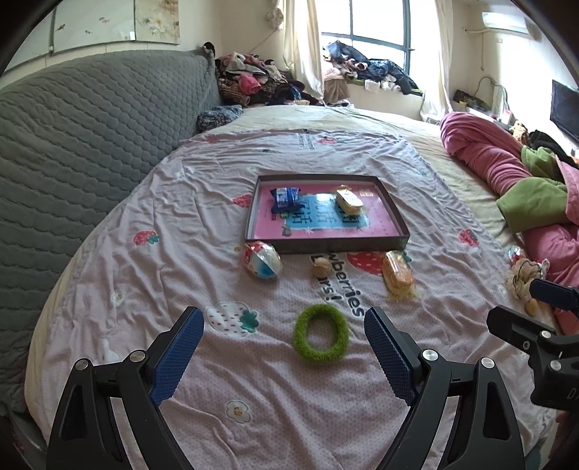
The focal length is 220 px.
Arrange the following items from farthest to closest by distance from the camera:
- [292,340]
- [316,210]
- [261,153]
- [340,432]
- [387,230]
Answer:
1. [261,153]
2. [316,210]
3. [387,230]
4. [292,340]
5. [340,432]

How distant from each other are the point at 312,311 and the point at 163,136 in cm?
97.7

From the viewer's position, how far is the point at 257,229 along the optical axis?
0.43 meters

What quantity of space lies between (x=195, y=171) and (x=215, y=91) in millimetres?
1186

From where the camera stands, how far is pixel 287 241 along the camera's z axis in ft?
1.23

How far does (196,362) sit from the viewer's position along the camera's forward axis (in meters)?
0.24

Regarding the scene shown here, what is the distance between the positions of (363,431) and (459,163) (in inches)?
41.39

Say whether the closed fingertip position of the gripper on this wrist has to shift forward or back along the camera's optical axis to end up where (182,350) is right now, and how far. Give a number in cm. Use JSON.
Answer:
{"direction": "back", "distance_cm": 4.5}

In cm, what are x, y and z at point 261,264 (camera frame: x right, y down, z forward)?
(-3.7, 2.4, 32.6)

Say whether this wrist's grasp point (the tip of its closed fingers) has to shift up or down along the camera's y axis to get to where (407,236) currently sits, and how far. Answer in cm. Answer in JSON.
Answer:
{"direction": "up", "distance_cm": 5.6}

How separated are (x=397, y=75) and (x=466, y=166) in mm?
2269

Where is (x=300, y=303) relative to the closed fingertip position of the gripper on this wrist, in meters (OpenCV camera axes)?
(0.021, 0.045, 0.181)

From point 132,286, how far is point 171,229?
0.525ft

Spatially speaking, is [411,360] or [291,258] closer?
[411,360]

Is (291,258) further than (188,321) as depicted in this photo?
Yes

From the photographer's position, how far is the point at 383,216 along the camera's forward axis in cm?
45.1

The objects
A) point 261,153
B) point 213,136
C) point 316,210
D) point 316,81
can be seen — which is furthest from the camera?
point 316,81

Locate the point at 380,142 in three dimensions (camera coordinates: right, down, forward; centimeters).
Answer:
(38.3, -42.6, 77.9)

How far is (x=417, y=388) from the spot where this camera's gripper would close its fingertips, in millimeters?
89

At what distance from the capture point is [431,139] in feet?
3.12

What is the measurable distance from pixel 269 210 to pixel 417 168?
1.744ft

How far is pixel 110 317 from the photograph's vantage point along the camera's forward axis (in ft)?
0.92

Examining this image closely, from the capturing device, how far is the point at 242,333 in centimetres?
27.8

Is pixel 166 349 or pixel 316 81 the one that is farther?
pixel 316 81

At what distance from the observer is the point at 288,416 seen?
0.20 meters

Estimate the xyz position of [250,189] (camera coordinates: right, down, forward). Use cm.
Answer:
(-9.0, -14.6, 54.4)

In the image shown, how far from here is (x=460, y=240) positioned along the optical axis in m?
0.39
